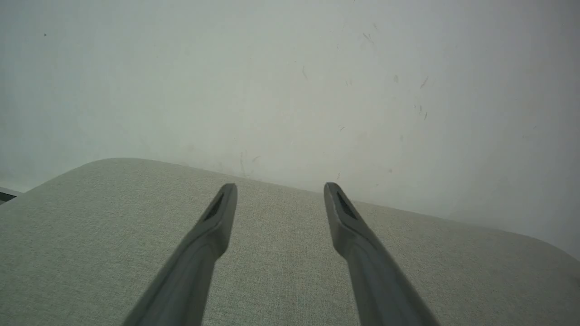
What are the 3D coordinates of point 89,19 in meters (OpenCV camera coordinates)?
(-0.437, -0.302, 0.460)

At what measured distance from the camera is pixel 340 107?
0.506 meters

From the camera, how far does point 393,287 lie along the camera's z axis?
5.7cm

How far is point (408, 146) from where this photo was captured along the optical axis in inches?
20.78

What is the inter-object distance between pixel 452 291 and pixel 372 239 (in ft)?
0.861

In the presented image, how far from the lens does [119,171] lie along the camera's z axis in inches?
15.87

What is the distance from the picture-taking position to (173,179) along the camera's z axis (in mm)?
396

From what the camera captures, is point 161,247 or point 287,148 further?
point 287,148

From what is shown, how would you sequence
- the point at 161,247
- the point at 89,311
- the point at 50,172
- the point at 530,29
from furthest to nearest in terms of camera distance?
the point at 50,172 → the point at 530,29 → the point at 161,247 → the point at 89,311

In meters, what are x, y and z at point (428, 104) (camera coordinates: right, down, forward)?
(0.309, -0.116, 0.485)

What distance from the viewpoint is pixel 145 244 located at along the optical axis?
254 millimetres

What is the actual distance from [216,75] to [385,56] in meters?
0.365

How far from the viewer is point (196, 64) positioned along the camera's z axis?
0.490 meters

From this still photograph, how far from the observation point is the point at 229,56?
478mm

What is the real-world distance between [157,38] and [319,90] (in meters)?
0.369

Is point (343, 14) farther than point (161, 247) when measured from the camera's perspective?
Yes

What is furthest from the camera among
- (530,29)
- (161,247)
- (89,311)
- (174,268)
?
(530,29)

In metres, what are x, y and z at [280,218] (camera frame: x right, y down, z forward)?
(-0.012, 0.089, 0.321)

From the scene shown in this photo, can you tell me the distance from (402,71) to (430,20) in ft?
0.345

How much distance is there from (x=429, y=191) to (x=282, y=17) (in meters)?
0.544

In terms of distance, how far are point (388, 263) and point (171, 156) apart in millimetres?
634

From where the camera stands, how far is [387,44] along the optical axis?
1.464ft
